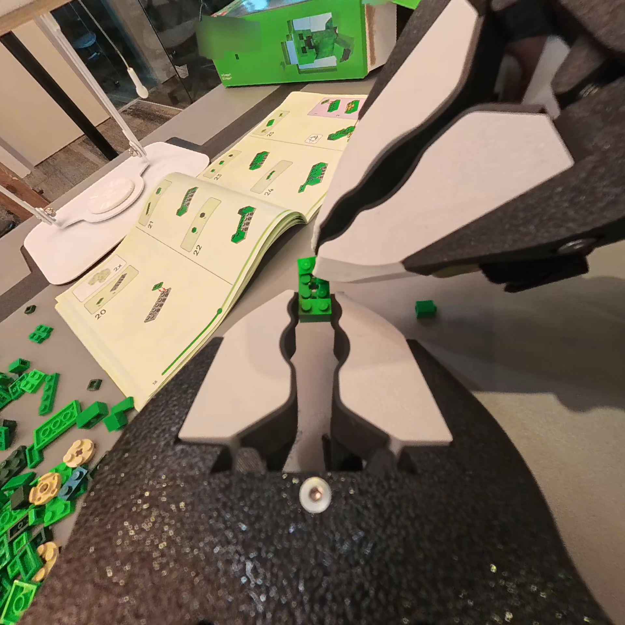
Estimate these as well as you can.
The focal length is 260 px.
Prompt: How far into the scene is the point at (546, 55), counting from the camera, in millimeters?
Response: About 69 millimeters

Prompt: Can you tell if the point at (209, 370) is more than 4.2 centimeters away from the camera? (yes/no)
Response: Yes

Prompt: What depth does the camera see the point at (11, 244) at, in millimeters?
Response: About 346 millimeters

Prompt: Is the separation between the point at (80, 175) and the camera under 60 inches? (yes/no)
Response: No

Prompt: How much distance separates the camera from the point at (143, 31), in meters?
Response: About 2.494 meters

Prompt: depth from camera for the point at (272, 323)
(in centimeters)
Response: About 10.2 centimeters

